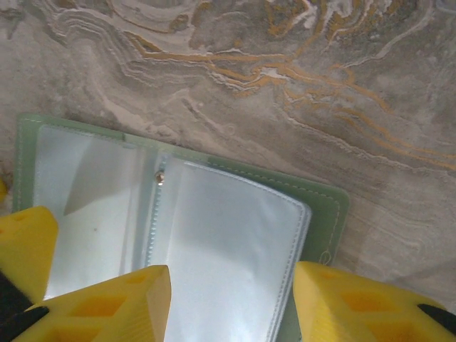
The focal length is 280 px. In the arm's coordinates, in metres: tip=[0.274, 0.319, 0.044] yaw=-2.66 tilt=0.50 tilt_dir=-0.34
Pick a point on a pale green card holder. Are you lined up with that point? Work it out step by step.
Pale green card holder: at (326, 201)
Going straight down, the gripper lands at: (254, 248)
Gap right in the picture ≈ 0.029 m
Gap up in the picture ≈ 0.022 m
Picture right, in the arm's axes = (cos(yaw), sin(yaw)) = (cos(-2.66), sin(-2.66)) = (-0.886, -0.463)
Picture up, in the arm's axes = (-sin(yaw), cos(yaw)) = (0.463, -0.886)
Move = gap right · picture right + gap up · picture up = 0.029 · (-0.886, -0.463) + 0.022 · (0.463, -0.886) = (-0.016, -0.033) m
Target = tip + move = (0.274, 0.319) + (-0.016, -0.033) = (0.258, 0.286) m
Length of the move = √((-0.016)² + (-0.033)²) = 0.037 m
Lined up (within 0.02 m)? 0.037 ≥ 0.02, so no
